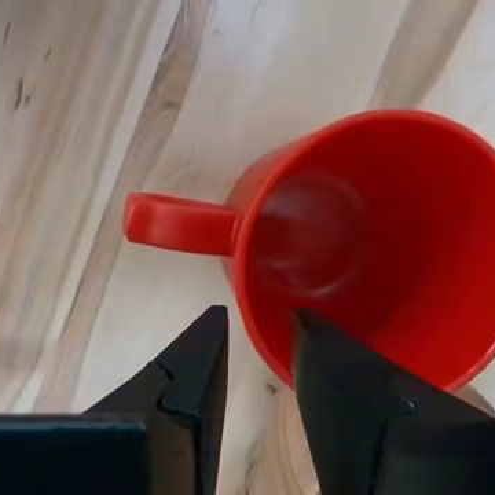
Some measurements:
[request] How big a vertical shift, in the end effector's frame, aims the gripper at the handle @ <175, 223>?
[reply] Up by 20 millimeters.
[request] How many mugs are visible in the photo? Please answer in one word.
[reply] One
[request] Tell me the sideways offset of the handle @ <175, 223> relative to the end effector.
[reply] Left by 24 millimeters.
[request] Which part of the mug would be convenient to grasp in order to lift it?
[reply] Its handle.
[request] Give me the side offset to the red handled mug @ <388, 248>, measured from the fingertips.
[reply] Right by 57 millimeters.
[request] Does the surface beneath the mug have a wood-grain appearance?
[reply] Yes, it does.
